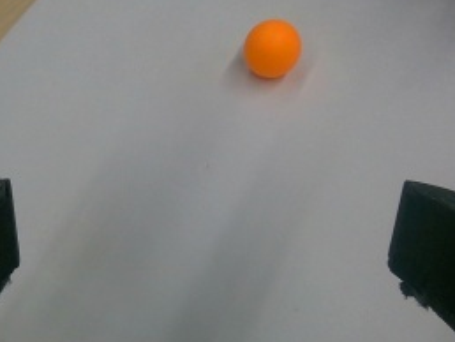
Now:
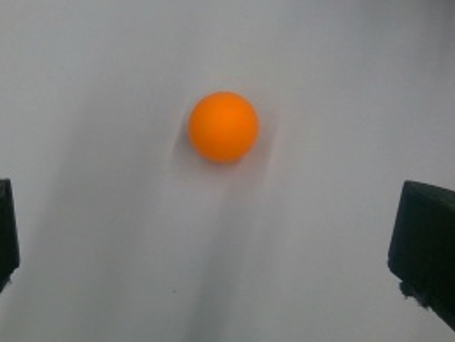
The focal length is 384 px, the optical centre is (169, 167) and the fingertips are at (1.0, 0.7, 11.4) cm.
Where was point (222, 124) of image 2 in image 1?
[272, 42]
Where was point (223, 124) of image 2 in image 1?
[272, 42]
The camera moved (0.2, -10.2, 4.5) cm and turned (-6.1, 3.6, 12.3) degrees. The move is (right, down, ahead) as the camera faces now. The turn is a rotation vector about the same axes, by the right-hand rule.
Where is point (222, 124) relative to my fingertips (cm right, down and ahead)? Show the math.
In image 1: (272, 42)
Lens distortion: small
With the camera's turn undone = (272, 42) rotated by (6.1, -3.6, -12.3) degrees = (216, -20)
Shift in y = -20 - 124 = -144 px
Pixels from centre = -20 - 167 = -187 px
Depth = (focal length * move down - pixels from centre * move ahead) / shift = (384 * (-10.2) - (-187) * 4.5) / (-144) = (-3916.8 - (-841.5)) / (-144) = -3075.3 / (-144) = 21.4 cm
Right of the camera = (x - centre x) * depth / focal length = (222 - 169) * 21.4 / 384 = 3.0 cm
Down from the camera = (y - centre y) * depth / focal length = (124 - 167) * 21.4 / 384 = -2.4 cm
Offset = (right, down, depth) - fingertips = (3.0, -2.4, 21.4) - (1.0, 0.7, 11.4) = (2.0, -3.1, 10.0) cm
Between the fingers? no
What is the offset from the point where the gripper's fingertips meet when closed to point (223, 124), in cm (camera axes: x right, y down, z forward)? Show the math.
In image 1: (272, 42)
Lens distortion: small
With the camera's turn undone = (272, 42) rotated by (6.1, -3.6, -12.3) degrees = (216, -20)
Shift in y = -20 - 124 = -144 px
Pixels from centre = -20 - 167 = -187 px
Depth = (focal length * move down - pixels from centre * move ahead) / shift = (384 * (-10.2) - (-187) * 4.5) / (-144) = (-3916.8 - (-841.5)) / (-144) = -3075.3 / (-144) = 21.4 cm
Right of the camera = (x - centre x) * depth / focal length = (223 - 169) * 21.4 / 384 = 3.0 cm
Down from the camera = (y - centre y) * depth / focal length = (124 - 167) * 21.4 / 384 = -2.4 cm
Offset = (right, down, depth) - fingertips = (3.0, -2.4, 21.4) - (1.0, 0.7, 11.4) = (2.0, -3.1, 10.0) cm
Between the fingers? no
